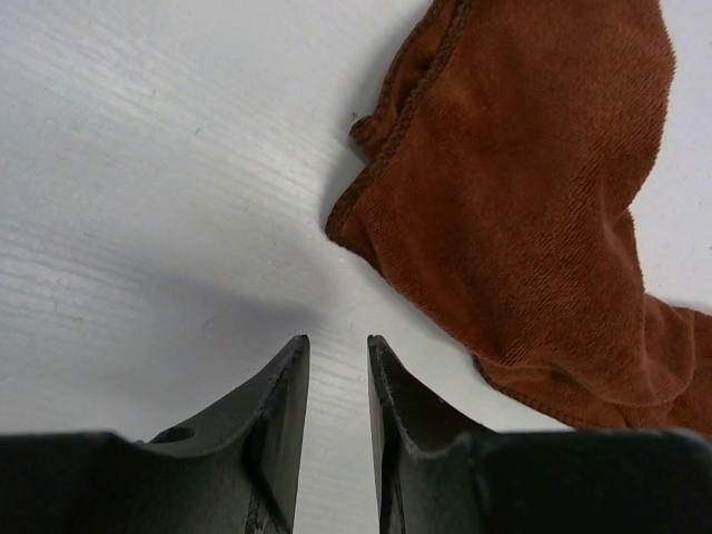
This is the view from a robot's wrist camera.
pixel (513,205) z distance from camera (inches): 6.4
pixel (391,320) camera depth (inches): 7.2
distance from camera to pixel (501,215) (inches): 6.5
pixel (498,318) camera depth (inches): 6.8
